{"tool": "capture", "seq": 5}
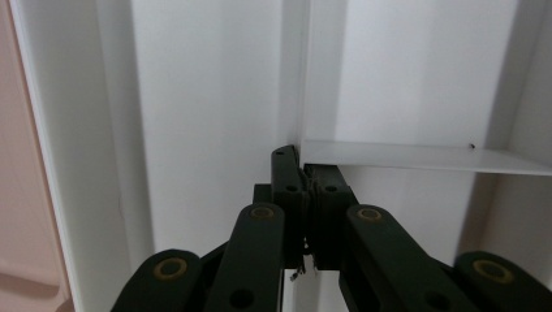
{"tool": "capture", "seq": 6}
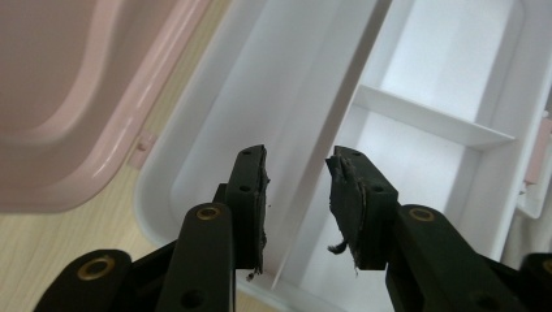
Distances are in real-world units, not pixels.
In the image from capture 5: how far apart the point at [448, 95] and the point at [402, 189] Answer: ~5.5 cm
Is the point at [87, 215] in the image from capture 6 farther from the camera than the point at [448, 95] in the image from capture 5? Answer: yes
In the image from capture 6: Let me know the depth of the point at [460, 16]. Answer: ~16.7 cm
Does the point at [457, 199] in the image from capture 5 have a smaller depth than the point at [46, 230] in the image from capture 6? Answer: yes
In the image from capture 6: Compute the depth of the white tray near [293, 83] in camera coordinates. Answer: ~17.1 cm
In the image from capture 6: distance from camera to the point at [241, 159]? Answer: ~9.7 cm
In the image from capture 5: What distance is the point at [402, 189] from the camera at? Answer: ~15.9 cm
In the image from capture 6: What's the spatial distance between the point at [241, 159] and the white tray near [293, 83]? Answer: ~9.0 cm
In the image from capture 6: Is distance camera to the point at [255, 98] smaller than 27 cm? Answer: yes
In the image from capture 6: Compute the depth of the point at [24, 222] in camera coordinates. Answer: ~27.3 cm
